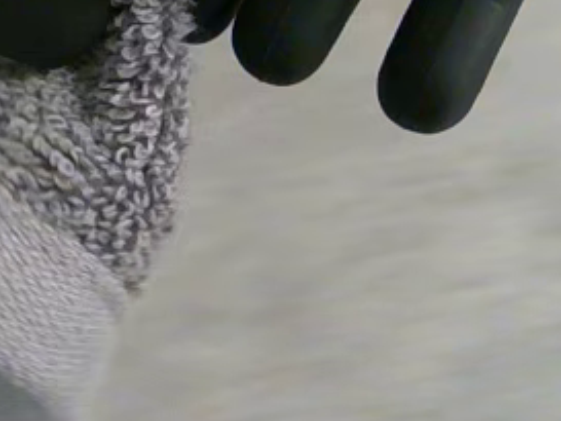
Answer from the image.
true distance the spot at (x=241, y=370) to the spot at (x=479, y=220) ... 19 cm
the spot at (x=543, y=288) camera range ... 58 cm
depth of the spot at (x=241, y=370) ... 57 cm
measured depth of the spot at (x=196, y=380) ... 56 cm
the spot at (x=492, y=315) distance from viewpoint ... 59 cm
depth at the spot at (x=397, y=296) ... 57 cm
